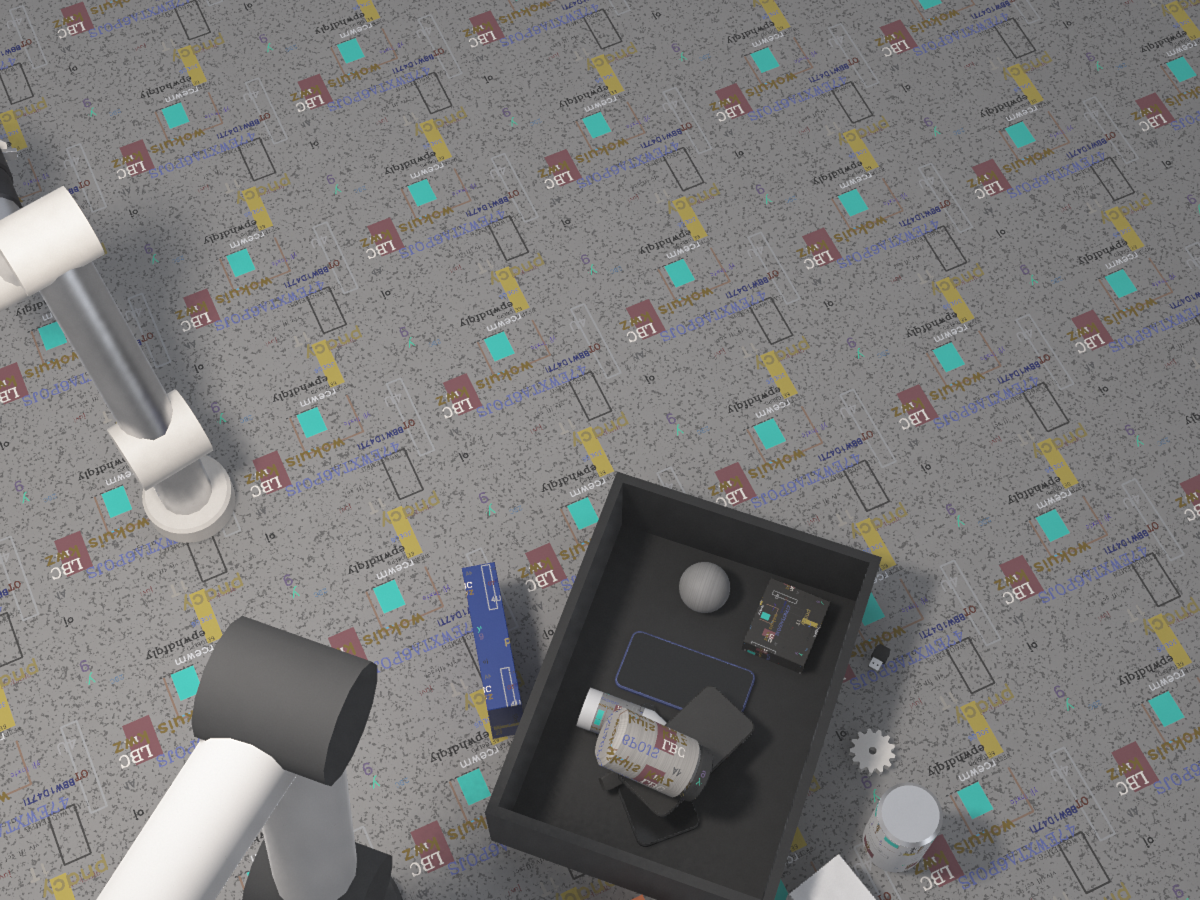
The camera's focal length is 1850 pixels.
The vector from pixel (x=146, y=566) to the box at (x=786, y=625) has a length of 0.7 m.
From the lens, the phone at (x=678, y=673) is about 2.0 m away.
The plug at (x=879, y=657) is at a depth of 2.0 m.
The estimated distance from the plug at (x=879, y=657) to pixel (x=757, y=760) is 0.2 m.
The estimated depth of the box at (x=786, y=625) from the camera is 2.0 m.
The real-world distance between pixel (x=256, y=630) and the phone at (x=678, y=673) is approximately 0.7 m.
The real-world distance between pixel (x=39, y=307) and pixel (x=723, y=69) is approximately 0.9 m.
